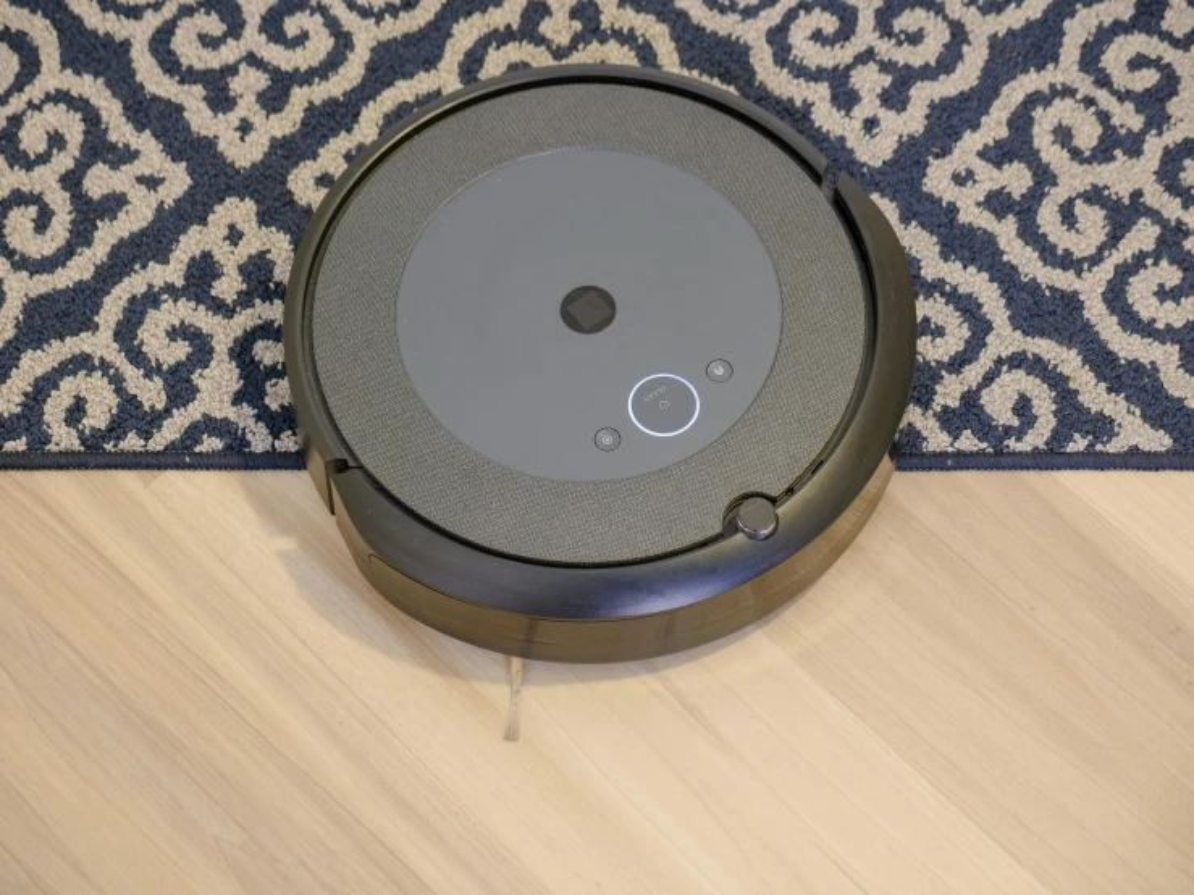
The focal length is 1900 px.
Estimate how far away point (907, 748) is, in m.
1.054
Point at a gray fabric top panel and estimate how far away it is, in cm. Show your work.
Position in the image: (611, 501)
Endpoints: (315, 346), (863, 312)
Size in the image = sqrt((863 - 315)^2 + (346 - 312)^2) = 549 px
Physical size: about 30.2 cm
Depth = focal length * physical size / size in the image = 1900 * 30.2 / 549 = 104.5 cm
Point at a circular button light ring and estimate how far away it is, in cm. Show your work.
Position in the image: (664, 404)
Endpoints: (627, 399), (700, 409)
Size in the image = sqrt((700 - 627)^2 + (409 - 399)^2) = 74 px
Physical size: about 4.0 cm
Depth = focal length * physical size / size in the image = 1900 * 4.0 / 74 = 102.7 cm
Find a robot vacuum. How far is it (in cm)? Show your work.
Position in the image: (595, 362)
Endpoints: (290, 362), (910, 362)
Size in the image = 910 - 290 = 620 px
Physical size: about 34.1 cm
Depth = focal length * physical size / size in the image = 1900 * 34.1 / 620 = 104.5 cm
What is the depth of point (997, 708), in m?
1.063
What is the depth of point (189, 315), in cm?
114.6
